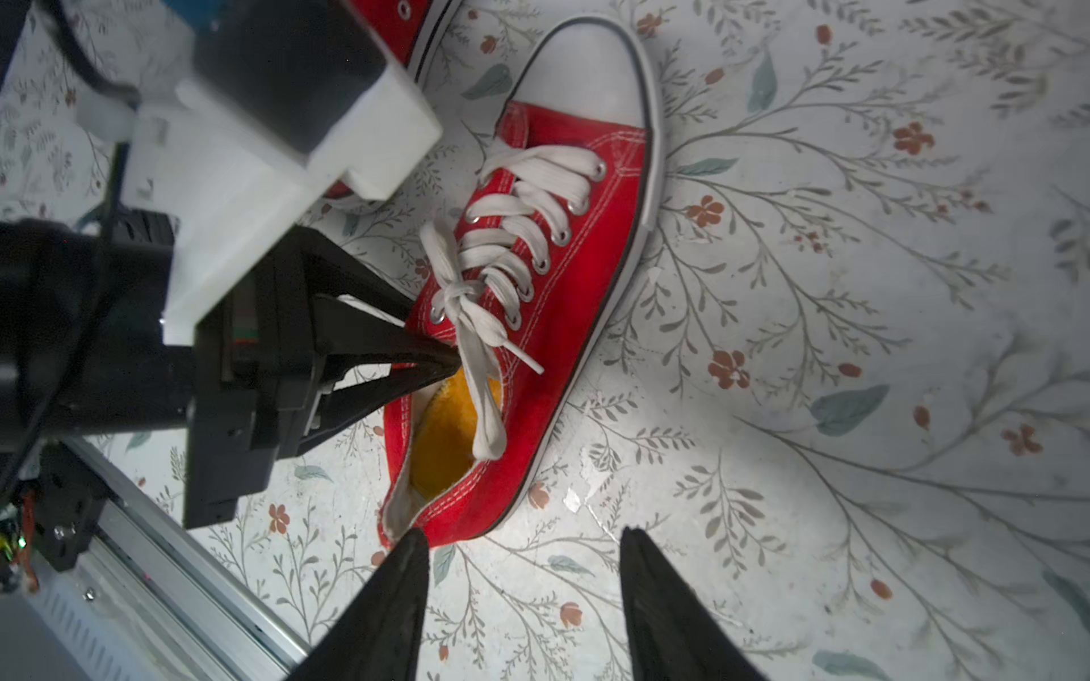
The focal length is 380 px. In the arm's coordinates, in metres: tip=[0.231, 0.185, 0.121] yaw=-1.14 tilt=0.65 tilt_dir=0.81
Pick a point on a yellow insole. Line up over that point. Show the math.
Yellow insole: at (448, 436)
Going straight down, the gripper lands at: (587, 467)
Gap right in the picture ≈ -0.064 m
Gap up in the picture ≈ 0.016 m
Picture right, in the arm's axes = (cos(yaw), sin(yaw)) = (cos(-1.14), sin(-1.14)) = (0.418, -0.909)
Picture up, in the arm's axes = (-sin(yaw), cos(yaw)) = (0.909, 0.418)
Move = gap right × picture right + gap up × picture up = -0.064 × (0.418, -0.909) + 0.016 × (0.909, 0.418) = (-0.012, 0.065) m
New position = tip + move = (0.231, 0.185) + (-0.012, 0.065) = (0.219, 0.250) m
Length of the move = √((-0.012)² + 0.065²) = 0.066 m
Lined up before moving (within 0.02 m)? 0.066 ≥ 0.02, so no
